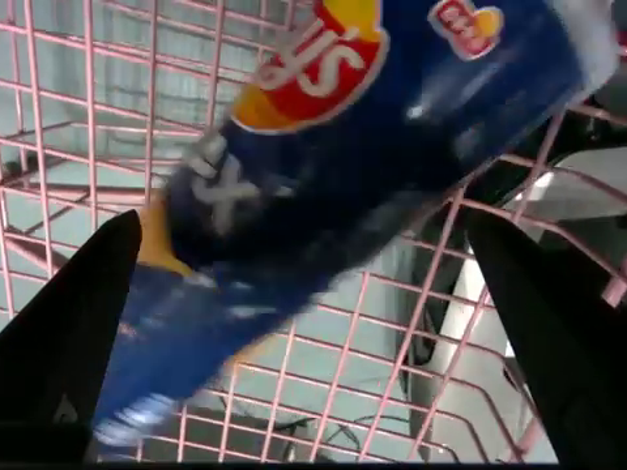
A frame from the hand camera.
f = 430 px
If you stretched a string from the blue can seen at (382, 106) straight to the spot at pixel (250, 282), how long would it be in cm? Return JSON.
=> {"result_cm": 6.4}
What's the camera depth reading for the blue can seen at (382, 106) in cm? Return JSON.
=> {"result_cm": 10.9}
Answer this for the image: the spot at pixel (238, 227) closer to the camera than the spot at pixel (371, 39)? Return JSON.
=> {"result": false}
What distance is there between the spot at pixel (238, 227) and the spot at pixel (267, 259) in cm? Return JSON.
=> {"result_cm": 1.3}
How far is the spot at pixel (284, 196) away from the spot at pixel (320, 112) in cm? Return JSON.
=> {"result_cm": 2.5}
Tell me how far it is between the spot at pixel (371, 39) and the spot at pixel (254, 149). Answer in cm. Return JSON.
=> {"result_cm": 4.1}
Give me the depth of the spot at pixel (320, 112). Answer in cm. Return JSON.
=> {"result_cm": 11.2}
